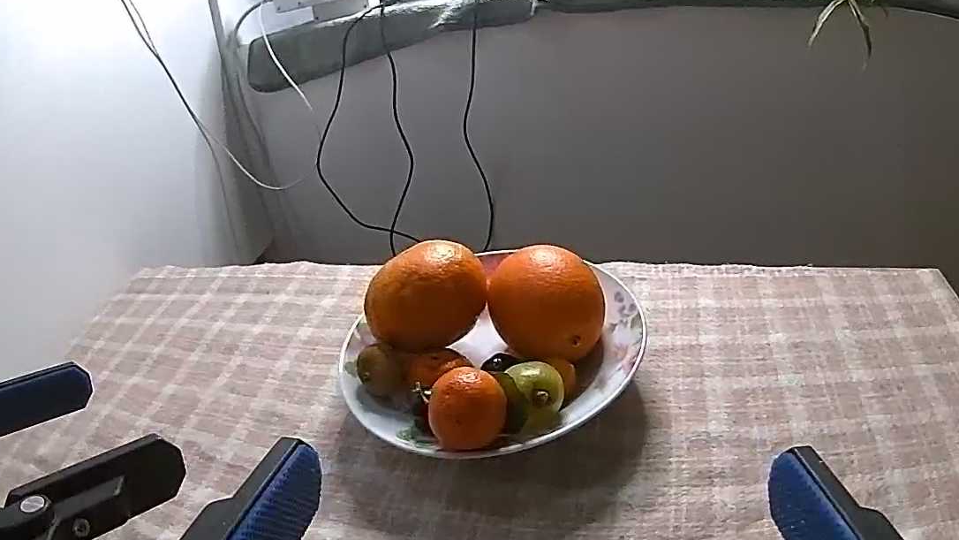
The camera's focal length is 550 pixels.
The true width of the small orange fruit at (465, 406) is 1.4 in.
